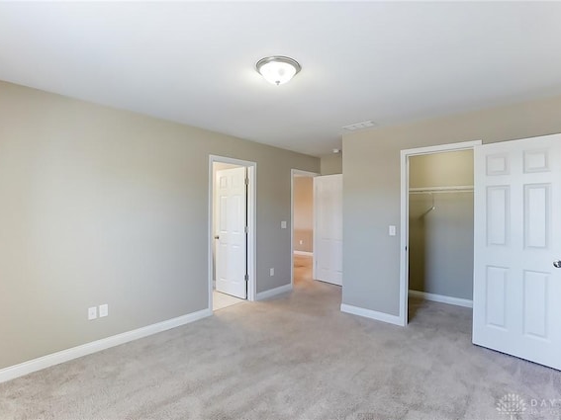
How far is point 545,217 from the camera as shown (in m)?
2.68

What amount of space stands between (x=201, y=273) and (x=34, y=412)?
6.76 feet

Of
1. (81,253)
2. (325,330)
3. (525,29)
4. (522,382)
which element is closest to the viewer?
(525,29)

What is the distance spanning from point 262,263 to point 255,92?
282 centimetres

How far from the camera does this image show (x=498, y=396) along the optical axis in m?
2.25

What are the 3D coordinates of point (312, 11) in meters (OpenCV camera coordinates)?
(0.17, -1.04, 1.64)

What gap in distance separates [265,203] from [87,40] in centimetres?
324

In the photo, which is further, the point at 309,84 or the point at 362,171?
the point at 362,171

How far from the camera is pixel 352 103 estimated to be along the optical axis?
301 centimetres

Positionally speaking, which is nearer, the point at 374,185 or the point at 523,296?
the point at 523,296

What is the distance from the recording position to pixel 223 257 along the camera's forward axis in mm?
5172

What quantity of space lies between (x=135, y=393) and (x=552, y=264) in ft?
11.7

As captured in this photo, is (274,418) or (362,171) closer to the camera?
(274,418)

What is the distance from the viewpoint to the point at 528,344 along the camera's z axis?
2.76 metres

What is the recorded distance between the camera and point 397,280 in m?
3.76

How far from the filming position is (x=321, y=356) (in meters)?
2.93

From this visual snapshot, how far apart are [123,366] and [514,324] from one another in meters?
3.57

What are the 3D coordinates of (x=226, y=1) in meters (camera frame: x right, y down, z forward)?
(-0.27, -1.05, 1.58)

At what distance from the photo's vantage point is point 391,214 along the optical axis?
381 cm

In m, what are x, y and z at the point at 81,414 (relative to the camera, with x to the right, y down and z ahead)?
(-1.33, 1.38, 2.15)

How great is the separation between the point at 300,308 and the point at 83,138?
3.25 metres

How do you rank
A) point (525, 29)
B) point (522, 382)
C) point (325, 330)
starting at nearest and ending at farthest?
point (525, 29), point (522, 382), point (325, 330)

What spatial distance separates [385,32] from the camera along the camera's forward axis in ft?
5.96
